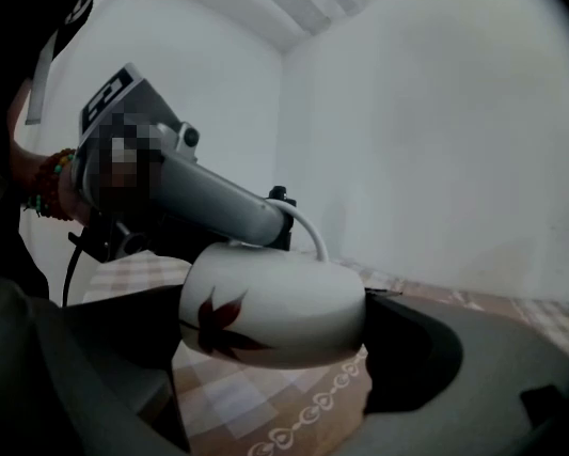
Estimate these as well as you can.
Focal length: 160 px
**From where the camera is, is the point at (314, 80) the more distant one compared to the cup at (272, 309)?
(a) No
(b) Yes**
b

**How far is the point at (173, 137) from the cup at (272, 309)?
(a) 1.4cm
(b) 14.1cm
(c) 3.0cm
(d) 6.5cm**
b

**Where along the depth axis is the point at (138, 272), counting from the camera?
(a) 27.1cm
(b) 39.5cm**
a

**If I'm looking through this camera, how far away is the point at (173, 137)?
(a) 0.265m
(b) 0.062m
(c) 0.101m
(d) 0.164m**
c

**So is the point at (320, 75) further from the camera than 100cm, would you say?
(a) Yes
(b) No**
b

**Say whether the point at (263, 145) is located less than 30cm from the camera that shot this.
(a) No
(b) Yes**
a

